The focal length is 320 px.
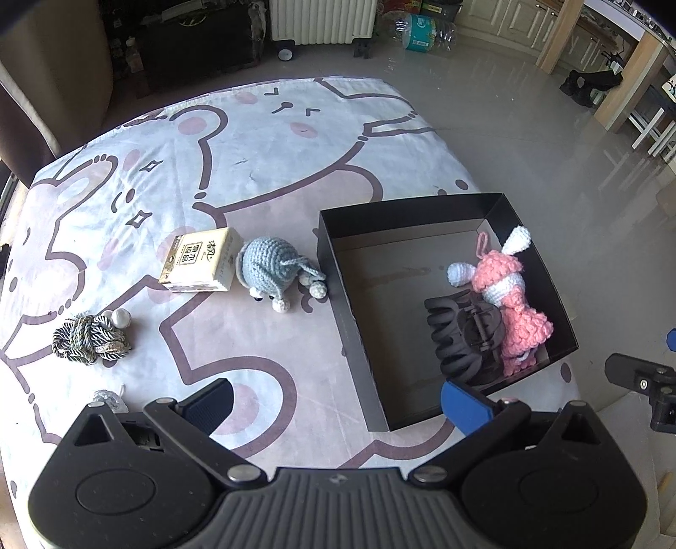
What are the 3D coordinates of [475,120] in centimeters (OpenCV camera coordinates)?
(40.0, -54.3, 73.1)

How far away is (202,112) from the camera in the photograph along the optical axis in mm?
390

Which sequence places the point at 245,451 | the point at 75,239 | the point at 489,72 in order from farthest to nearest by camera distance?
1. the point at 489,72
2. the point at 75,239
3. the point at 245,451

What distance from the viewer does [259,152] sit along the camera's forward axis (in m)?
0.359

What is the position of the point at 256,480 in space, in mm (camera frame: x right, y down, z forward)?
(-17, 37, 58)

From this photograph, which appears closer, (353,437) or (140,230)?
(353,437)

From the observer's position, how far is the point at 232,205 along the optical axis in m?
0.322

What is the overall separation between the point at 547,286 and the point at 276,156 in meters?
0.339

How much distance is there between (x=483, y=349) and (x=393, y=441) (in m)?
0.106

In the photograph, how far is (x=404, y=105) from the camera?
43.7 centimetres

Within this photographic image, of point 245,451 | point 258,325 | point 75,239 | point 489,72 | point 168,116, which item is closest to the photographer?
point 245,451

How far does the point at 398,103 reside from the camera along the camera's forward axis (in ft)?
1.436

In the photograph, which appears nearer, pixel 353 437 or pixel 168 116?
pixel 353 437

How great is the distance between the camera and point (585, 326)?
499 millimetres

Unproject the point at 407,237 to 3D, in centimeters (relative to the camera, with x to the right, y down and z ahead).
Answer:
(7.3, -7.2, 31.2)

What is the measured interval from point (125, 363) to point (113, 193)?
0.241 metres

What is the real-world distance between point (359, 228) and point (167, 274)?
0.180 meters

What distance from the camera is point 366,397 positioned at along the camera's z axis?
0.729 feet

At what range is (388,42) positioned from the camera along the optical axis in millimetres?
921

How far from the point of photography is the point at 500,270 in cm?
25.6

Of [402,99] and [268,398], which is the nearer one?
[268,398]

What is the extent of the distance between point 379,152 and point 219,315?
284mm

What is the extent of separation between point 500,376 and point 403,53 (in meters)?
1.207
